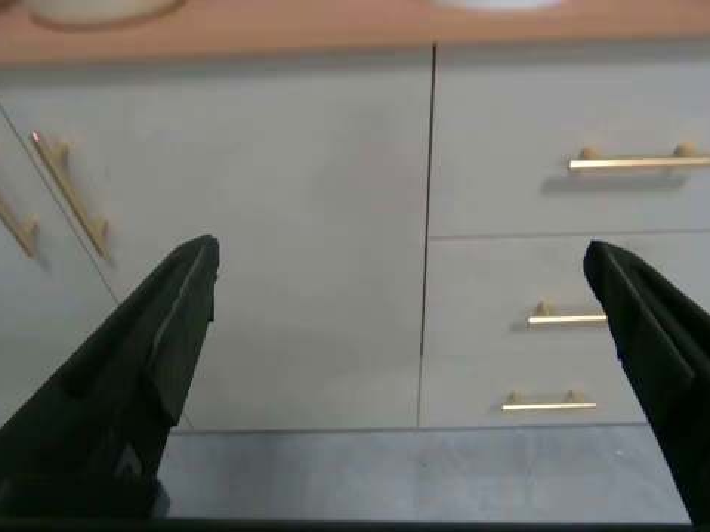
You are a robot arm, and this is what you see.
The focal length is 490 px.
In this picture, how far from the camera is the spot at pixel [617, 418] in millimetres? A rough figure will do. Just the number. 741
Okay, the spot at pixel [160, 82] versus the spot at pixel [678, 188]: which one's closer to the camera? spot at pixel [160, 82]
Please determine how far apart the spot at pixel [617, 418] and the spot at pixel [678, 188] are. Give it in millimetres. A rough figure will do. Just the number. 449
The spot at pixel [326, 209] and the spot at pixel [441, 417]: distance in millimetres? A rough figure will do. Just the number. 420
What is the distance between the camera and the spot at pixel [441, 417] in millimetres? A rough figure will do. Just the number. 723
